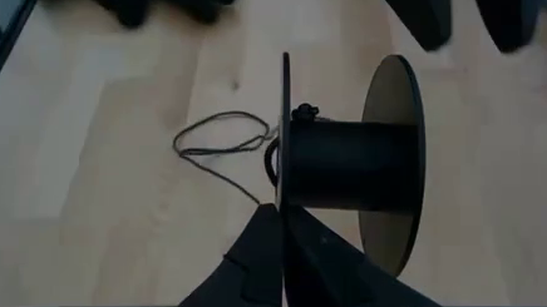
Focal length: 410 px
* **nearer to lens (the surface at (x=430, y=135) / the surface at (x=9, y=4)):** the surface at (x=430, y=135)
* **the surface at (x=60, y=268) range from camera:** 27.1 cm
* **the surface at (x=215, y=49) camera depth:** 37.0 cm
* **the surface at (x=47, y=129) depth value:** 33.6 cm
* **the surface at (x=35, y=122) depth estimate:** 34.1 cm
